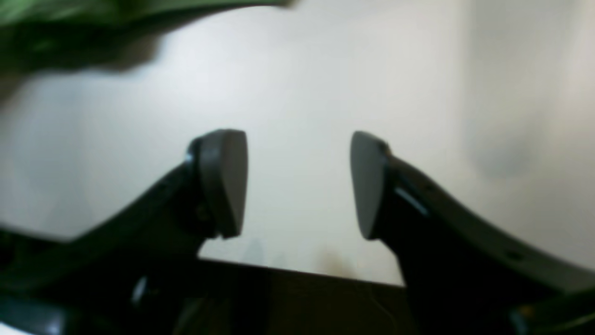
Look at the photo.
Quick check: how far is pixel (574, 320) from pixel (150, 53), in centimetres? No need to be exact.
30

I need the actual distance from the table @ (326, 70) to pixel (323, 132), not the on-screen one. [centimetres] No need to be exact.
6

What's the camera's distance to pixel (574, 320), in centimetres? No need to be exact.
4

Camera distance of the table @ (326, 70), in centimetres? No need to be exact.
23

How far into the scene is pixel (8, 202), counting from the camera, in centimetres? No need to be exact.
23

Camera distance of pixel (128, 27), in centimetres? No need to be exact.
24

